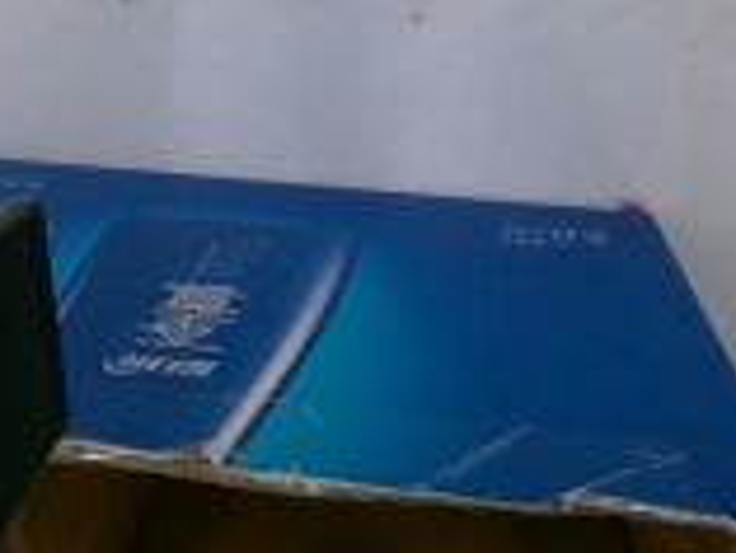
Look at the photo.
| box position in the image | (363, 339) |
